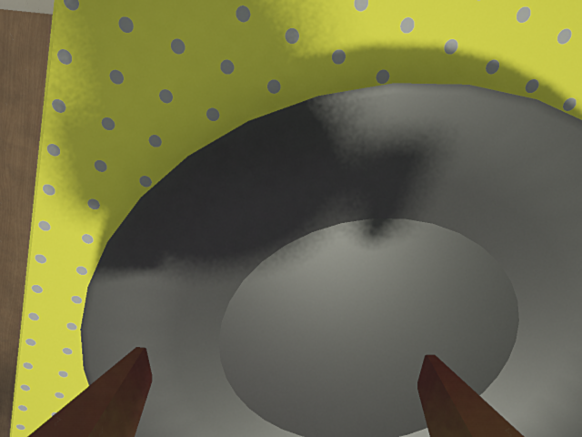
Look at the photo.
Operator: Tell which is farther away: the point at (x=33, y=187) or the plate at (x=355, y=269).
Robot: The point at (x=33, y=187).
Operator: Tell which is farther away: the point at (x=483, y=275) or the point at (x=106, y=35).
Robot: The point at (x=483, y=275).
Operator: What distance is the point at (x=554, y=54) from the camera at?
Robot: 123 mm.
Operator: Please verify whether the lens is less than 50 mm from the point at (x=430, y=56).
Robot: No.
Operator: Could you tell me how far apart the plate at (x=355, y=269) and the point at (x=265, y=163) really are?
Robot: 64 mm.
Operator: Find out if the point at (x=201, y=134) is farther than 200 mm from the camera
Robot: No.
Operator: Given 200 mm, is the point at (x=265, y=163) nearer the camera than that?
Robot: Yes.
